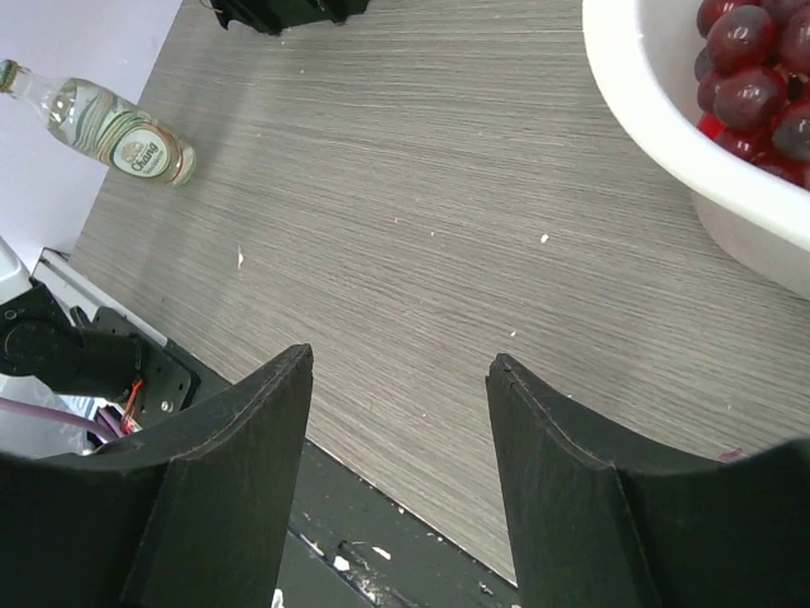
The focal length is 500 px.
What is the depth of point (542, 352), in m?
0.290
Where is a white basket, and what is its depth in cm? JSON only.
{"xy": [642, 43], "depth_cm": 15.2}
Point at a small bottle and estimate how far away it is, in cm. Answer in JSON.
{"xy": [82, 114], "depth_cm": 43.7}
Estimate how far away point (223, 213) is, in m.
0.480
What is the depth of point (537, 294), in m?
0.300
